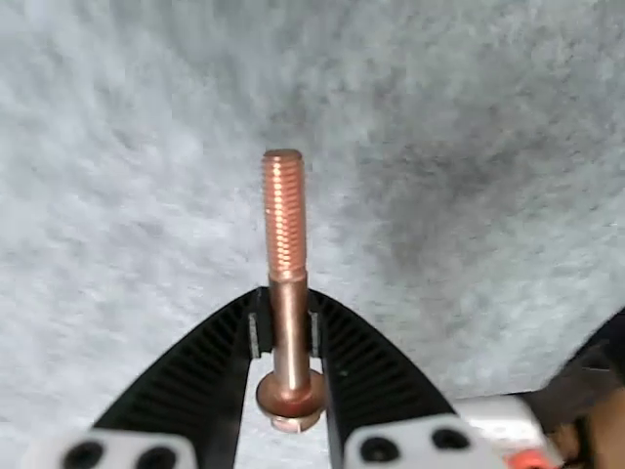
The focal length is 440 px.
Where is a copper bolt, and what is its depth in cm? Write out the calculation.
Pixel: (289, 395)
Edges: (290, 149), (290, 432)
Apparent size = 432 - 149 = 283 px
Real size ≈ 7.7 cm
Distance = focal length × real size / apparent size = 440 × 7.7 / 283 = 12.0 cm
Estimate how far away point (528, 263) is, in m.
0.18
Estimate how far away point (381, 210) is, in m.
0.16
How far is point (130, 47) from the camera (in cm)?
13.1
